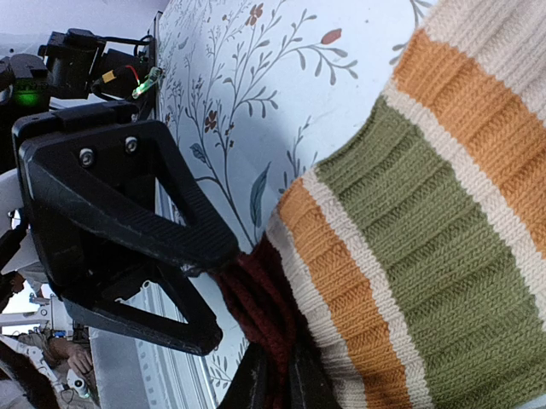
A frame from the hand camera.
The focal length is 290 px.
If fog creeps into the image from the bottom edge, which of the socks at (426, 214) or the dark maroon cuff at (256, 298) is swallowed first?
the dark maroon cuff

If the picture loses rows of pixels from its bottom, does the dark maroon cuff at (256, 298) outlast the socks at (426, 214)?
no

If the socks at (426, 214) and the dark maroon cuff at (256, 298) were lined up directly in front of the lens without changing how far each is from it, which would be at least partly hidden, the socks at (426, 214) or the dark maroon cuff at (256, 298)?
the dark maroon cuff

After a horizontal flip of the image, would the dark maroon cuff at (256, 298) sit on the right side of the socks at (426, 214)?
yes

If someone looked at this image through the back of the sheet, on which side of the dark maroon cuff at (256, 298) would they see the socks at (426, 214), right or left?
left

